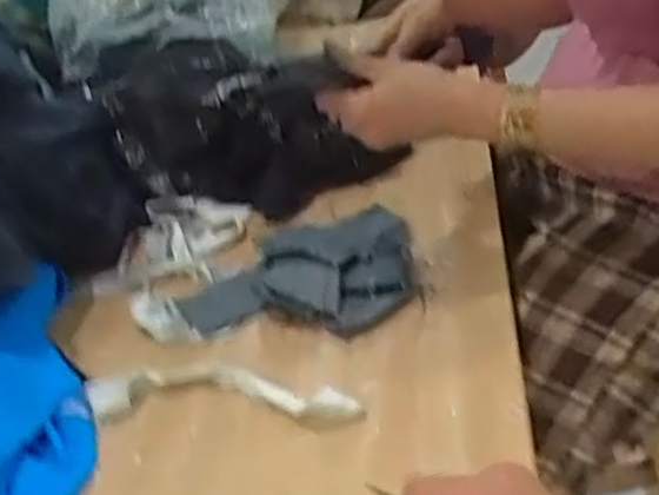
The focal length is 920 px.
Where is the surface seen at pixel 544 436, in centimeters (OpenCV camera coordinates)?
(16.4, 14.4, 70.7)

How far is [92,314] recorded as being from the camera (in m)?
0.804

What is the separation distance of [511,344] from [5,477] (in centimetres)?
40.1

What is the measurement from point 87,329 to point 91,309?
0.027 m

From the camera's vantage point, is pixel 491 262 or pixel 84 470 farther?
pixel 491 262

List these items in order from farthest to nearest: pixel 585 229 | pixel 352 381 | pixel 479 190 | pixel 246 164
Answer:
pixel 246 164 > pixel 479 190 > pixel 585 229 > pixel 352 381

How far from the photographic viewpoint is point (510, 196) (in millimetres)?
1007

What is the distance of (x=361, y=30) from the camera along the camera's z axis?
53.22 inches

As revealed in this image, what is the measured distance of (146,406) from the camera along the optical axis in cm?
71.0

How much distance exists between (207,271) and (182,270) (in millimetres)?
30

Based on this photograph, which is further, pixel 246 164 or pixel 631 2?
pixel 246 164

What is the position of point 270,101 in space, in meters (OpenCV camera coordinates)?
(-0.058, -0.142, 0.898)

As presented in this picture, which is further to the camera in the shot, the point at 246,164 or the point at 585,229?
the point at 246,164

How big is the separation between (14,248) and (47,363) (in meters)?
0.123

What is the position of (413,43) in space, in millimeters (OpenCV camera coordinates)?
(74, -181, 820)

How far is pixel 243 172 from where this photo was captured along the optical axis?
40.04 inches

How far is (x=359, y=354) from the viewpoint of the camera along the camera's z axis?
0.741 metres

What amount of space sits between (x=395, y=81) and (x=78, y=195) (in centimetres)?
34.0

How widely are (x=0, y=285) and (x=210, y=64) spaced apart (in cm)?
31.0

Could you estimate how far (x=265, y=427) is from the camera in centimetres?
68.3

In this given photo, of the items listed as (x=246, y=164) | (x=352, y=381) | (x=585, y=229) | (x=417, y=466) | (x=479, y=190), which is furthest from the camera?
(x=246, y=164)

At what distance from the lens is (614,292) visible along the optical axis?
749 millimetres

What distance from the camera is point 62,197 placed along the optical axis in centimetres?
87.8
